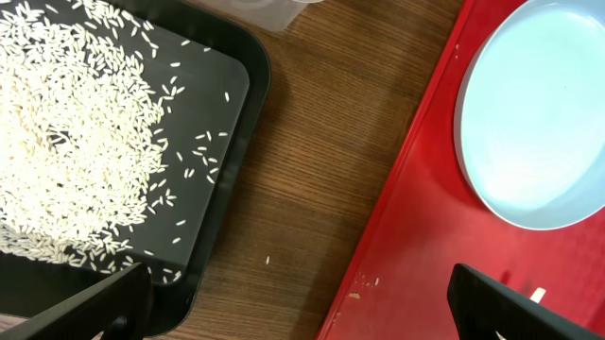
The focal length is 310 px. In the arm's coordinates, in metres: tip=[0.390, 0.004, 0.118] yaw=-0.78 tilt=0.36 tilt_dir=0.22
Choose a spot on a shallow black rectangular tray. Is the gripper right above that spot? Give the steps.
Shallow black rectangular tray: at (39, 283)
Spot straight below the gripper: (267, 191)
Gap right in the picture ≈ -0.142 m
Gap up in the picture ≈ -0.050 m
Picture right, in the arm's axes = (cos(yaw), sin(yaw)) = (cos(-0.78), sin(-0.78)) = (0.711, -0.703)
Picture up, in the arm's axes = (-sin(yaw), cos(yaw)) = (0.703, 0.711)
Move = gap right × picture right + gap up × picture up = -0.142 × (0.711, -0.703) + (-0.050) × (0.703, 0.711) = (-0.136, 0.064) m
New position = tip + move = (0.390, 0.004) + (-0.136, 0.064) = (0.254, 0.068) m
Length of the move = √((-0.136)² + 0.064²) = 0.150 m
Lined up (within 0.02 m)? 0.150 ≥ 0.02, so no
